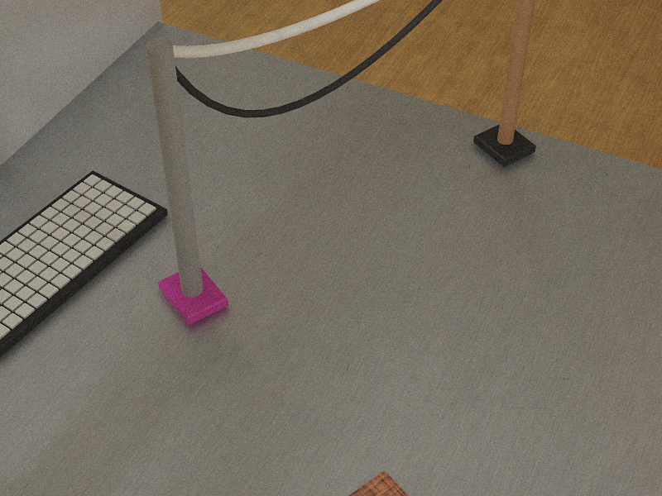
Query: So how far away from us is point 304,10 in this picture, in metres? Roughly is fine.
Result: Approximately 2.9 m
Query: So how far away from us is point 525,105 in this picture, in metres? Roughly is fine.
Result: Approximately 2.6 m
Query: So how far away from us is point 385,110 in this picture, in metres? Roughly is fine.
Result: Approximately 1.5 m
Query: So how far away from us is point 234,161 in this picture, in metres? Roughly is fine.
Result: Approximately 1.4 m
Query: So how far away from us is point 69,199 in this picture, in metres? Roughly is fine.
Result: Approximately 1.3 m
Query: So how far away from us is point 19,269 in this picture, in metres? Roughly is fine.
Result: Approximately 1.3 m
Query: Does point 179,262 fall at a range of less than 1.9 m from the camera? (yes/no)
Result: Yes
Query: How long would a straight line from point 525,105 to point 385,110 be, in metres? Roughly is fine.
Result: Approximately 1.2 m
